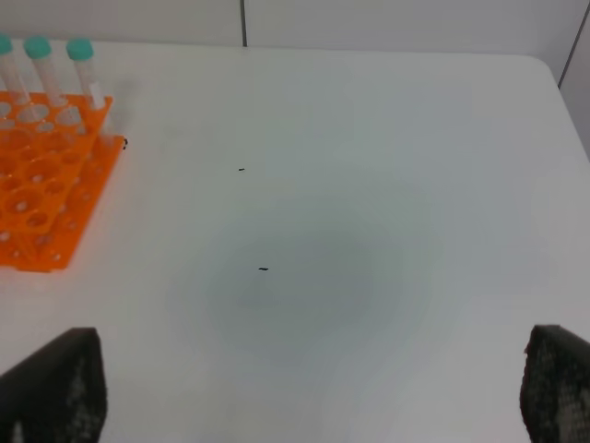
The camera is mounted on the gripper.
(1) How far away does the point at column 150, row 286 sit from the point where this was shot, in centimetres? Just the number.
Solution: 44.9
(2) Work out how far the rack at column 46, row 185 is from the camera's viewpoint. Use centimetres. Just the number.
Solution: 45.1
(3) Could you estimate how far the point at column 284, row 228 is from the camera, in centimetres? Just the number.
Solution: 49.3
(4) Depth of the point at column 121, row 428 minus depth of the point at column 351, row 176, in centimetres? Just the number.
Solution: -16.4
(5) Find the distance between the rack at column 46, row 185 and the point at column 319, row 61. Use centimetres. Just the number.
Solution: 35.0
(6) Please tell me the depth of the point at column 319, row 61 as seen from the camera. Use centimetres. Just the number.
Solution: 66.6
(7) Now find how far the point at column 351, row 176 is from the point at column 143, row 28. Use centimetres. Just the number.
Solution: 33.2
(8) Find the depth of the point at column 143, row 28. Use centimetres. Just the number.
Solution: 67.6
